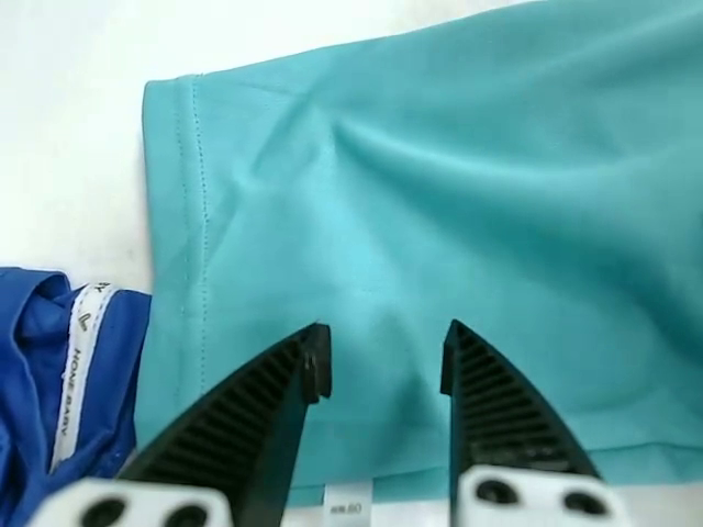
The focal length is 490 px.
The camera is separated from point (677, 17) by 16.3 centimetres.
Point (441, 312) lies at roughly 15.7 centimetres from the camera.
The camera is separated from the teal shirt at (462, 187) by 16.1 centimetres.
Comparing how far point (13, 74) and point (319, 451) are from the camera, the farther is point (13, 74).
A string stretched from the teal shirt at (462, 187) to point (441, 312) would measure 4.1 centimetres.
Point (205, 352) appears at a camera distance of 15.9 centimetres.
